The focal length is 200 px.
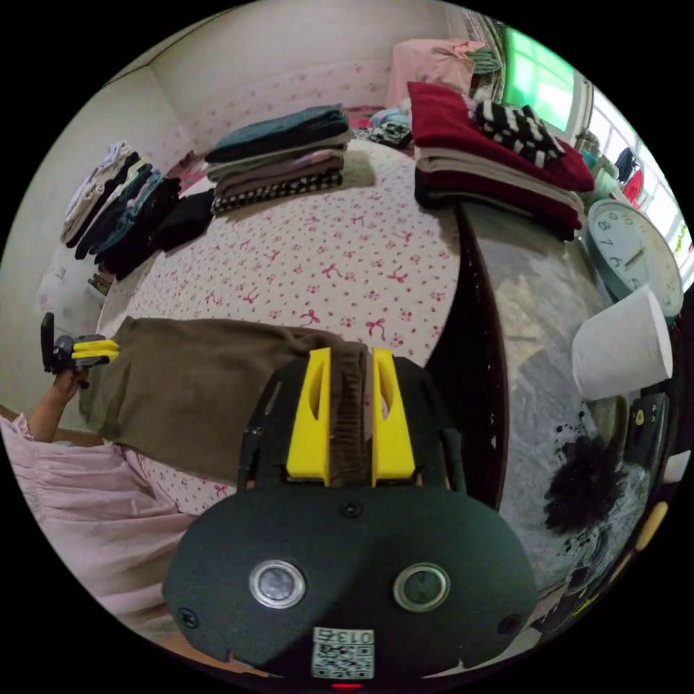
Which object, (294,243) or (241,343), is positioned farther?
(294,243)

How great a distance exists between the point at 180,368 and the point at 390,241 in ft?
1.446

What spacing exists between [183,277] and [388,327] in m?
0.511

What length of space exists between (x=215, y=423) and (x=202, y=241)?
0.500 meters

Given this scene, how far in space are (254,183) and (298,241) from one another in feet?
0.893

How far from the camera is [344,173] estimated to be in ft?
1.415

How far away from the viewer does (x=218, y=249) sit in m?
0.397

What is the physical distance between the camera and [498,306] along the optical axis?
229mm

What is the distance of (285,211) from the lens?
402mm

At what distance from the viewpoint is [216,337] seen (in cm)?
29.3

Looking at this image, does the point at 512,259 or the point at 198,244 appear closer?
the point at 512,259

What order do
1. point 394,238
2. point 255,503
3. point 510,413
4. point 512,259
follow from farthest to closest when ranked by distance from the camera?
point 394,238 → point 512,259 → point 510,413 → point 255,503

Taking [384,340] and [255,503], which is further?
[384,340]

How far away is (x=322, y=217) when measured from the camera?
1.230ft

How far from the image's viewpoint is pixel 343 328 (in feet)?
0.945

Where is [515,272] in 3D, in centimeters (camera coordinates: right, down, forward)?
(26.4, -12.5, 23.9)

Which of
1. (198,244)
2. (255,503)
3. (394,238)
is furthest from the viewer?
(198,244)

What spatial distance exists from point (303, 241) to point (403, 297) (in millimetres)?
227

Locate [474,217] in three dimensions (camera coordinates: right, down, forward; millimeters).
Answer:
(235, -251, 283)

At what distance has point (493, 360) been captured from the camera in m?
0.240

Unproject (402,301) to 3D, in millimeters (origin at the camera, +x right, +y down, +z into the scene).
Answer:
(80, -75, 289)

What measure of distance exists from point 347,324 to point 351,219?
24.1 centimetres

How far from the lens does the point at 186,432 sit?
25.4cm
